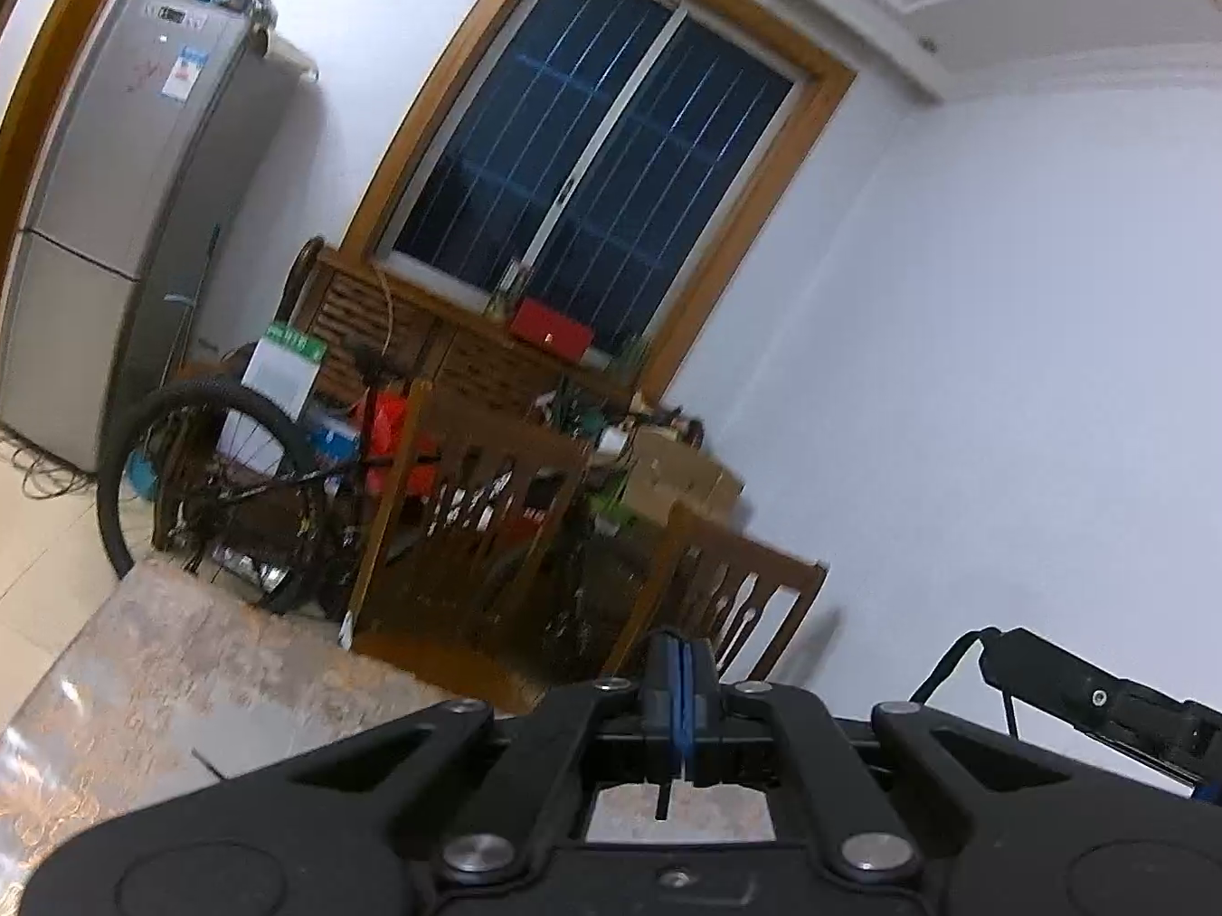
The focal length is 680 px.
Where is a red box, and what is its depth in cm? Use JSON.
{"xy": [543, 325], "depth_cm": 218.2}
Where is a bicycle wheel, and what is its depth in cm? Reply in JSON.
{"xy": [196, 465], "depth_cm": 143.2}
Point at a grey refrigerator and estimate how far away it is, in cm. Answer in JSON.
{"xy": [175, 98], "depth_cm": 114.7}
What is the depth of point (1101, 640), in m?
0.947
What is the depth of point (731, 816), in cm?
84.6
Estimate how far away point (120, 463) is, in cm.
123.0
